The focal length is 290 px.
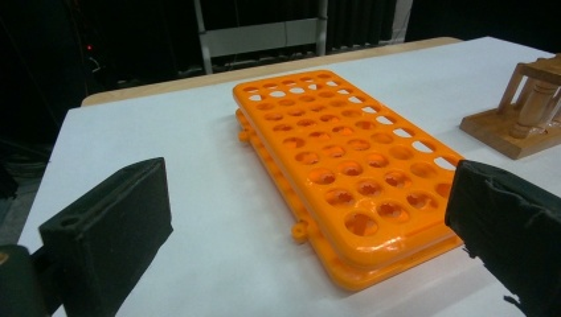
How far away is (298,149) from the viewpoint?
0.726ft

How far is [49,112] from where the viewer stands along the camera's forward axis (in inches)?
46.74

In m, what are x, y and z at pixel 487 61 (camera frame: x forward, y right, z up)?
(0.501, 0.364, 0.172)

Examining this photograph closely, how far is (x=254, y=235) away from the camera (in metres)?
0.22

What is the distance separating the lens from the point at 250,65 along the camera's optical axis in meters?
2.23

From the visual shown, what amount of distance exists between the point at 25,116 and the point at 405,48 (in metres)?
1.39

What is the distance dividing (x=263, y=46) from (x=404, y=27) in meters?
1.56

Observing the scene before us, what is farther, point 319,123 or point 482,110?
point 482,110

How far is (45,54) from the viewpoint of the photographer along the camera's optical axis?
1.11 m

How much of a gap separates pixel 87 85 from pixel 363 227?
1.47 m

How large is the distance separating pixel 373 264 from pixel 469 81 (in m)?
0.42

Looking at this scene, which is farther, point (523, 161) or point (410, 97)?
point (410, 97)

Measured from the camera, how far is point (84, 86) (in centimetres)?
124.1

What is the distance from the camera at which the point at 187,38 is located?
6.738ft

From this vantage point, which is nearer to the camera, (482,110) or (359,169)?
(359,169)

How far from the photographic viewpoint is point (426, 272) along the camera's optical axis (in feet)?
0.63

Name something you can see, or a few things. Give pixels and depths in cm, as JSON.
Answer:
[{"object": "orange rack", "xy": [344, 151], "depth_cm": 22.1}]

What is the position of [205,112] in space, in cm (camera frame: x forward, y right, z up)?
(37.2, -9.7, 6.0)
